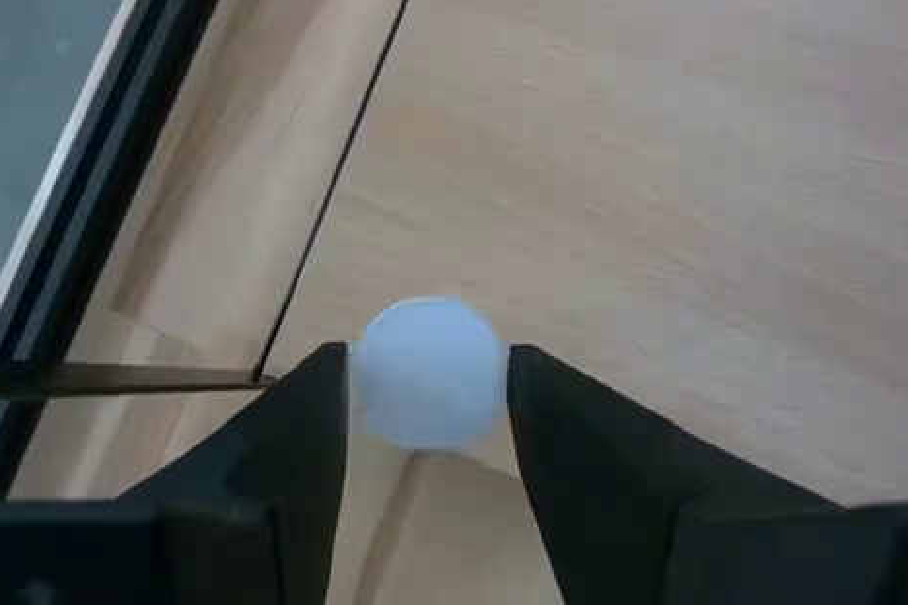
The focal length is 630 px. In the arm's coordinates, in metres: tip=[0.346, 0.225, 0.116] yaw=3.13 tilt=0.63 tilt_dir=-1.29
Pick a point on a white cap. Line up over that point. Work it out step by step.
White cap: pixel (426, 372)
Spot straight below the gripper: (431, 370)
Offset right in the picture ≈ 0.000 m
Offset up in the picture ≈ -0.001 m
Picture right, in the arm's axes = (cos(yaw), sin(yaw)) = (cos(3.13), sin(3.13)) = (-1.000, 0.012)
Picture up, in the arm's axes = (-sin(yaw), cos(yaw)) = (-0.012, -1.000)
Move = offset right × picture right + offset up × picture up = 0.000 × (-1.000, 0.012) + (-0.001) × (-0.012, -1.000) = (0.000, 0.001) m
Goal = tip + move = (0.346, 0.225) + (0.000, 0.001) = (0.346, 0.226) m
Distance to move = √(0.000² + 0.001²) = 0.001 m
Lined up before the move (within 0.02 m)? 0.001 < 0.02, so yes
